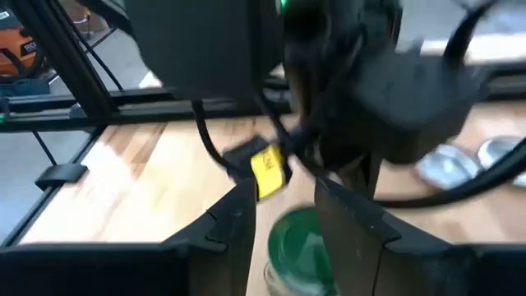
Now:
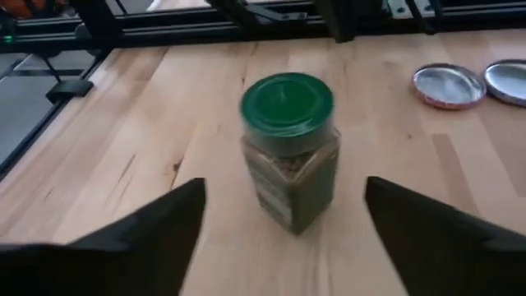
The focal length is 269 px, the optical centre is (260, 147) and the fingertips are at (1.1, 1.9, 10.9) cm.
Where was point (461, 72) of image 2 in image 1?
[455, 154]
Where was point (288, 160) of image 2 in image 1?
out of view
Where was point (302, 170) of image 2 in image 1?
out of view
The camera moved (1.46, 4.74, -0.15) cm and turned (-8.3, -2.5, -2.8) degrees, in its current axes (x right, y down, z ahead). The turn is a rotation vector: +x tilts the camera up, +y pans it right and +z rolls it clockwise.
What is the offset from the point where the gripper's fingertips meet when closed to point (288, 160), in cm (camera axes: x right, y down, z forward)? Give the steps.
Same point in image 1: out of view, so can't triangulate
Depth ≈ 12.8 cm
Right of the camera = (x - centre x) · depth / focal length = (288 - 260) · 12.8 / 269 = 1.3 cm
Down from the camera = (y - centre y) · depth / focal length = (160 - 147) · 12.8 / 269 = 0.6 cm
Offset = (right, down, depth) - fingertips = (1.3, 0.6, 12.8) - (1.1, 1.9, 10.9) = (0.2, -1.3, 1.9) cm
Between the fingers? no
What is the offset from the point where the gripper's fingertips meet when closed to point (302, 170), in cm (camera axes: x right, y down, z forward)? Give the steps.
Same point in image 1: out of view, so can't triangulate
Depth ≈ 13.2 cm
Right of the camera = (x - centre x) · depth / focal length = (302 - 260) · 13.2 / 269 = 2.1 cm
Down from the camera = (y - centre y) · depth / focal length = (170 - 147) · 13.2 / 269 = 1.1 cm
Offset = (right, down, depth) - fingertips = (2.1, 1.1, 13.2) - (1.1, 1.9, 10.9) = (1.0, -0.8, 2.3) cm
Between the fingers? no
